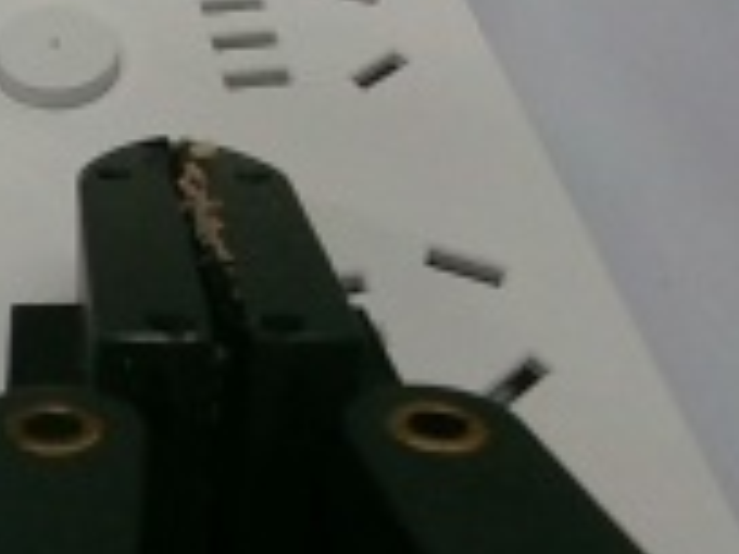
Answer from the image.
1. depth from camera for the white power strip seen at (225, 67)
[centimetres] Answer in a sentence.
The white power strip seen at (225, 67) is at a depth of 13.0 centimetres.
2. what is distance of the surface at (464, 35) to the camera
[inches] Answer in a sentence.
Looking through the camera, the surface at (464, 35) is about 5.5 inches away.
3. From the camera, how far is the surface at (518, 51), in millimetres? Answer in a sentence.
The distance from the camera to the surface at (518, 51) is 190 millimetres.
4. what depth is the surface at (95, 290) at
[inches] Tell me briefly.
The depth of the surface at (95, 290) is 3.2 inches.
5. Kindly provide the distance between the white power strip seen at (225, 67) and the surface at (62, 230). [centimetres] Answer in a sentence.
The real-world distance between the white power strip seen at (225, 67) and the surface at (62, 230) is approximately 3.1 centimetres.
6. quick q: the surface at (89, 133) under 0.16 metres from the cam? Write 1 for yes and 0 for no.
1
